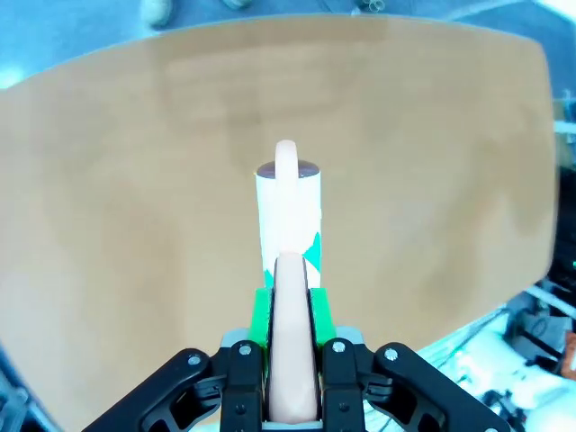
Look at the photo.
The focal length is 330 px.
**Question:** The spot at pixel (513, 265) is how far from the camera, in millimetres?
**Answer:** About 606 mm from the camera.

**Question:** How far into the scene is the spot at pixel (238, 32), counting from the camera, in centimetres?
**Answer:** I'd say 35.3 cm.

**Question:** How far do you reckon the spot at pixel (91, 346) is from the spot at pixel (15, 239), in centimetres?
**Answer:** About 18.6 cm apart.

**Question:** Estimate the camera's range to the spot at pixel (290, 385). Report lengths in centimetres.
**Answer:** 8.8 cm from the camera.

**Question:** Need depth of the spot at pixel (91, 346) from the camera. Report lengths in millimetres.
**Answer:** Maybe 392 mm.

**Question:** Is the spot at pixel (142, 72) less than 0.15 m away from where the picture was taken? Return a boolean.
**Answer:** False

